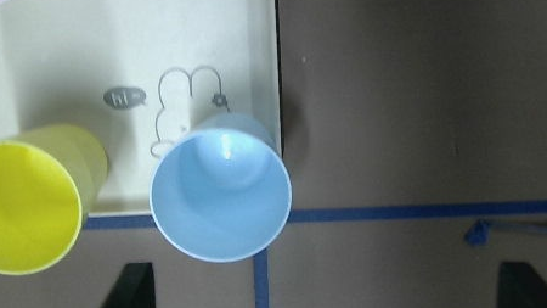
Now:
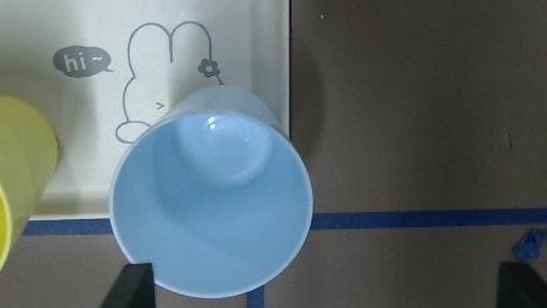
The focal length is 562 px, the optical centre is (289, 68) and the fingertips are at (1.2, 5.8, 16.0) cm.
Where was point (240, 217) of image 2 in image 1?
[245, 208]
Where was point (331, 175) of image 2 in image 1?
[316, 180]
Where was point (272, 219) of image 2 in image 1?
[269, 208]
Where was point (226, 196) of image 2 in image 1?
[234, 195]
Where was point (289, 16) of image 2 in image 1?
[278, 60]
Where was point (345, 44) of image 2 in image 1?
[322, 80]
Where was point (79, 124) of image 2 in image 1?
[123, 144]
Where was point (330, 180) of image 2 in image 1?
[315, 184]
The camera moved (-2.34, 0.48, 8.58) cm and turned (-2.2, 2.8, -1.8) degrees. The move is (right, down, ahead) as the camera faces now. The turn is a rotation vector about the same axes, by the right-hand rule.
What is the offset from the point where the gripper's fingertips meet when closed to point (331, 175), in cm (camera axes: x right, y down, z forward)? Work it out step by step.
In image 1: (316, 180)
Lens distortion: small
Corrected for the turn = (316, 180) rotated by (2.2, -2.8, 1.8) degrees = (285, 158)
Shift in x = 285 - 331 = -46 px
Pixels from centre = 285 - 289 = -4 px
Depth = (focal length × move right - pixels from centre × move ahead) / shift = (562 × (-2.34) - (-4) × 8.58) / (-46) = (-1315.08 - (-34.32)) / (-46) = -1280.76 / (-46) = 27.8 cm
Right of the camera = (x - centre x) × depth / focal length = (331 - 289) × 27.8 / 562 = 2.1 cm
Down from the camera = (y - centre y) × depth / focal length = (175 - 68) × 27.8 / 562 = 5.3 cm
Offset = (right, down, depth) - fingertips = (2.1, 5.3, 27.8) - (1.2, 5.8, 16.0) = (0.9, -0.5, 11.8) cm
Would closing now pinch that exact spot? no
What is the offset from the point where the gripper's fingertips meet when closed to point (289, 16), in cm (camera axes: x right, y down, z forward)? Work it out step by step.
In image 1: (278, 60)
Lens distortion: small
Corrected for the turn = (278, 60) rotated by (2.2, -2.8, 1.8) degrees = (251, 38)
Shift in x = 251 - 289 = -38 px
Pixels from centre = 251 - 289 = -38 px
Depth = (focal length × move right - pixels from centre × move ahead) / shift = (562 × (-2.34) - (-38) × 8.58) / (-38) = (-1315.08 - (-326.04)) / (-38) = -989.04 / (-38) = 26.0 cm
Right of the camera = (x - centre x) × depth / focal length = (289 - 289) × 26.0 / 562 = 0.0 cm
Down from the camera = (y - centre y) × depth / focal length = (16 - 68) × 26.0 / 562 = -2.4 cm
Offset = (right, down, depth) - fingertips = (0.0, -2.4, 26.0) - (1.2, 5.8, 16.0) = (-1.2, -8.2, 10.0) cm
Would closing now pinch that exact spot? no
